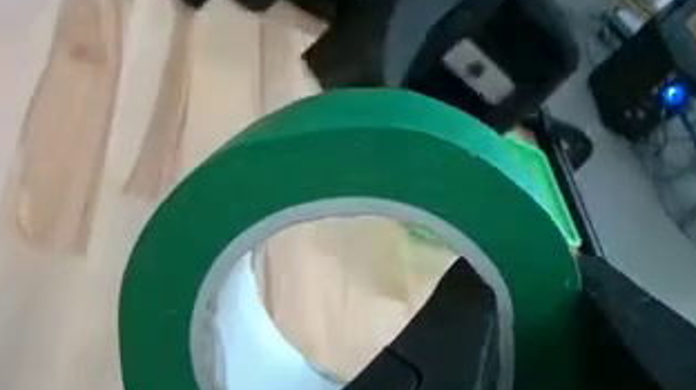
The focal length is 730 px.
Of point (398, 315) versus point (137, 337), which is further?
point (398, 315)

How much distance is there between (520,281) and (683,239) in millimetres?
3569

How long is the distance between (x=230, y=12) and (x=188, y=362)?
536 mm

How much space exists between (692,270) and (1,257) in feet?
10.683

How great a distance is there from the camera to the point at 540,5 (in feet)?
0.692

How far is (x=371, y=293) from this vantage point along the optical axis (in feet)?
1.609

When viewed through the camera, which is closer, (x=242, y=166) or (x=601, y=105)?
(x=242, y=166)

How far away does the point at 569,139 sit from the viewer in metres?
0.804

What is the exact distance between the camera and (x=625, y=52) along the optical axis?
3686 mm

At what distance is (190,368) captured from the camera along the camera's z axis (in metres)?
0.100

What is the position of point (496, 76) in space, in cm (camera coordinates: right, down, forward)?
(4.8, -3.8, 22.7)

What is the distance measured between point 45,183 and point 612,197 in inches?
117.16

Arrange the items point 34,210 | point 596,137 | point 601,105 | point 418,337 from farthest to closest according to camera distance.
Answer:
point 601,105, point 596,137, point 34,210, point 418,337

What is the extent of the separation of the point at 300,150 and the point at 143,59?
1.469 ft

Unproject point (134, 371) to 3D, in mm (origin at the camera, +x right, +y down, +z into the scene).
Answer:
(-26, 22, 99)

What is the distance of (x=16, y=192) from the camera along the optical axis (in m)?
0.389

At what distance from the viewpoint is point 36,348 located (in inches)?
13.59

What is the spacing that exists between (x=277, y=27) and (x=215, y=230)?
56.0 centimetres

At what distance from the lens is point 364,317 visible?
18.68 inches

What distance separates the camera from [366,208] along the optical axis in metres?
0.087

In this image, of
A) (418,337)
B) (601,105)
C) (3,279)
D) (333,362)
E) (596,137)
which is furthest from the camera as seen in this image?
(601,105)

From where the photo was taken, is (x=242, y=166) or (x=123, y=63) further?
(x=123, y=63)

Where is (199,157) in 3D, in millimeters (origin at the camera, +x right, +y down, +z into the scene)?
(-90, -24, 479)
